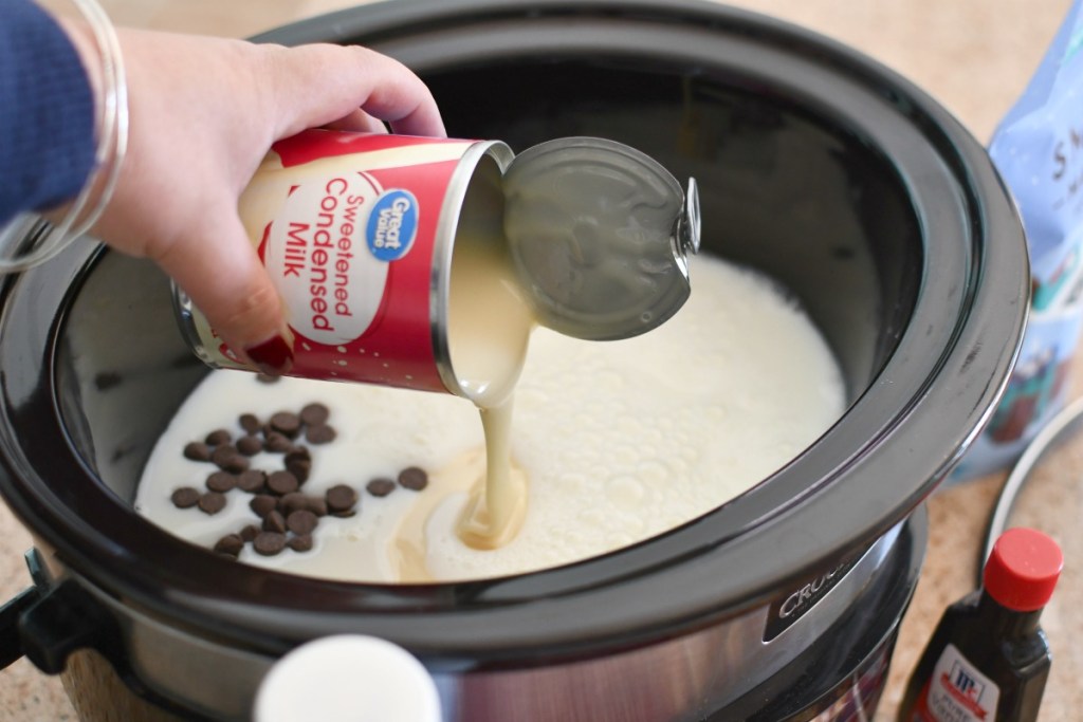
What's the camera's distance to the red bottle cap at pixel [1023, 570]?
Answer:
53.7 cm.
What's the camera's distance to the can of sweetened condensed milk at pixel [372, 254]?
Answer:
48.6 cm.
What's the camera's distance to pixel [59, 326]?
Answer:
54.4 cm.
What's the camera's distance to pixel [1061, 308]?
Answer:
68.3 cm.
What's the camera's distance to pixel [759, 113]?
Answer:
64.3 cm.
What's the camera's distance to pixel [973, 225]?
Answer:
55.3 cm.
